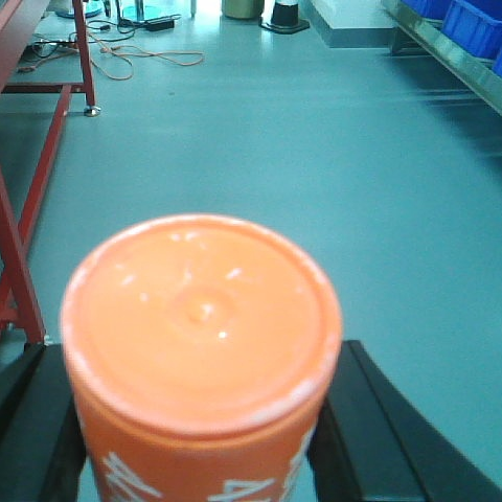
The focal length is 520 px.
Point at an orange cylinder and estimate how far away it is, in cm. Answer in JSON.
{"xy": [200, 313], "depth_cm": 9.6}
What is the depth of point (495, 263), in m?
1.694
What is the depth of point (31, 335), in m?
1.332
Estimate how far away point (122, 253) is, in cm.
10.4
